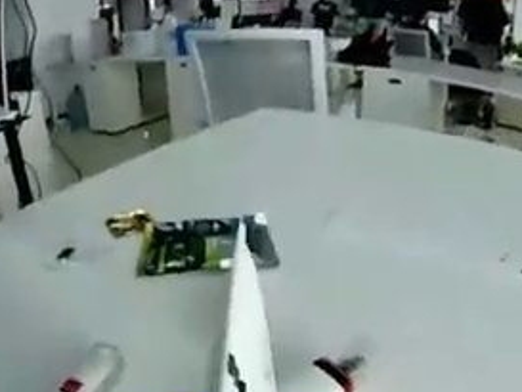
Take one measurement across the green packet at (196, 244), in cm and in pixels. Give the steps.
Real span ≈ 15.4 cm
Edge pixels: (142, 248), (270, 239)
Span in pixels = sqrt((270 - 142)^2 + (248 - 239)^2) = 128 px
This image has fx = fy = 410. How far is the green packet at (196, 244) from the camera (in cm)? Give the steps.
Depth = focal length * real span / span in pixels = 410 * 15.4 / 128 = 49.3 cm
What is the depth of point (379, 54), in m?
2.211
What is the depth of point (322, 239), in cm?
48.5
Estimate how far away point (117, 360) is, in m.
0.293
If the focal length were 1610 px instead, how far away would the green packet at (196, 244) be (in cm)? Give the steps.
Depth = focal length * real span / span in pixels = 1610 * 15.4 / 128 = 193.7 cm
